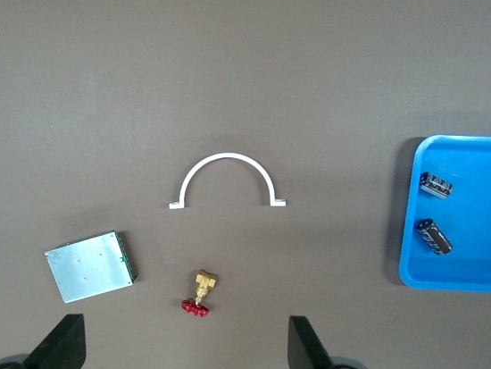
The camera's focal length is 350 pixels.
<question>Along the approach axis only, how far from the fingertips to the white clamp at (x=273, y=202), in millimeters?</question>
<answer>427 mm</answer>
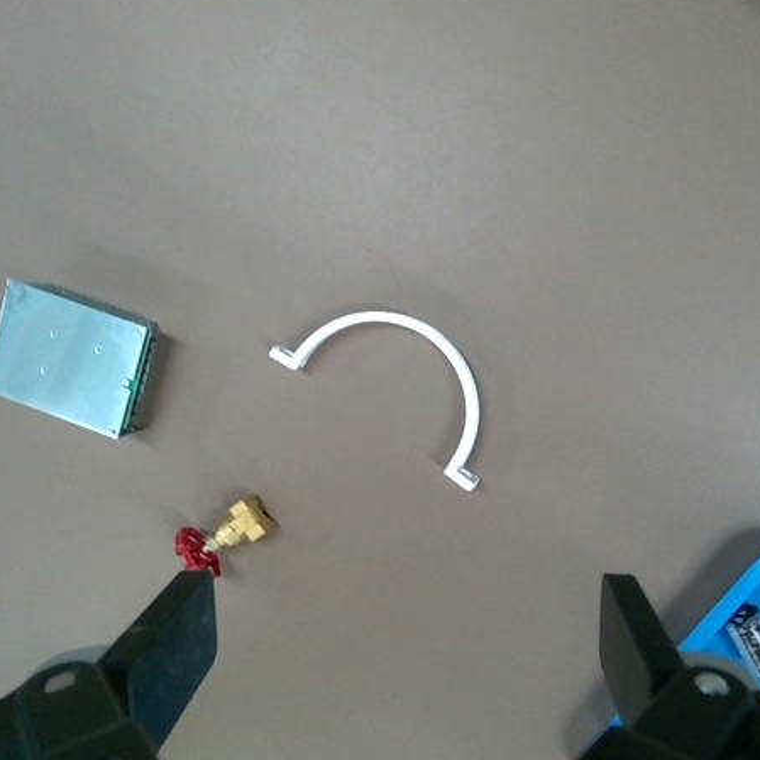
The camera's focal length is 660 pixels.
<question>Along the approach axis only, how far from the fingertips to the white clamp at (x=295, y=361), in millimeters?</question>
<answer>374 mm</answer>
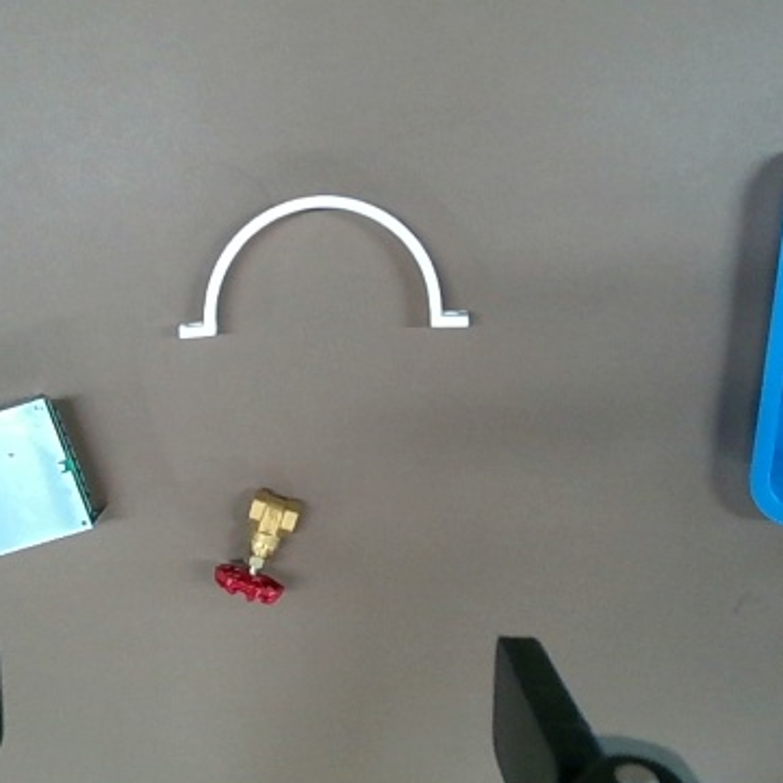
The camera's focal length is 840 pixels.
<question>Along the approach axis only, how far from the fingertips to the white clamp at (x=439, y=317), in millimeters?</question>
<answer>414 mm</answer>
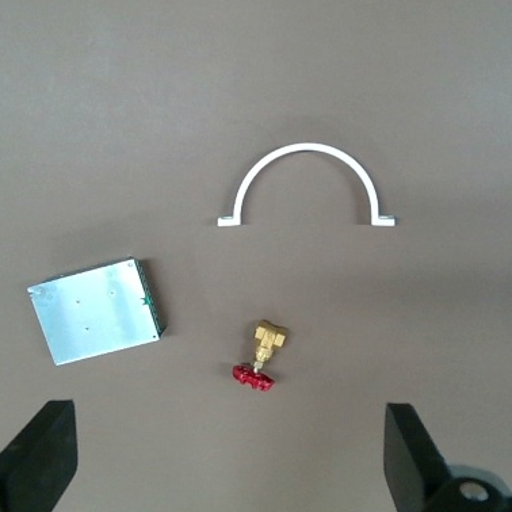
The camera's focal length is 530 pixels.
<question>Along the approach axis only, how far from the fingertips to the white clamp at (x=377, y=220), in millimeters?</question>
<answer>426 mm</answer>
